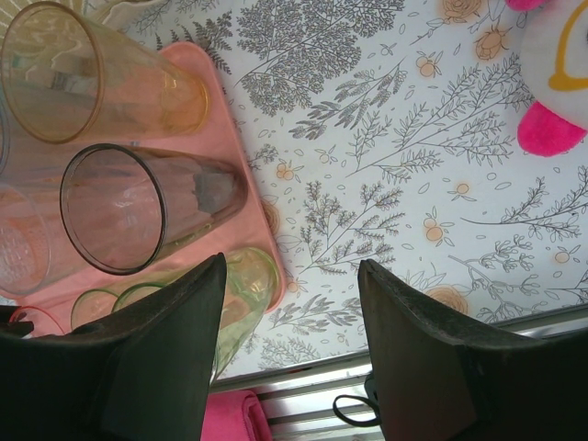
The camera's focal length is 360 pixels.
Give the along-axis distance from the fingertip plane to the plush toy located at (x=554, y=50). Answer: 13 centimeters ahead.
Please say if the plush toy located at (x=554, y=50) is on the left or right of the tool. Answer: The answer is right.
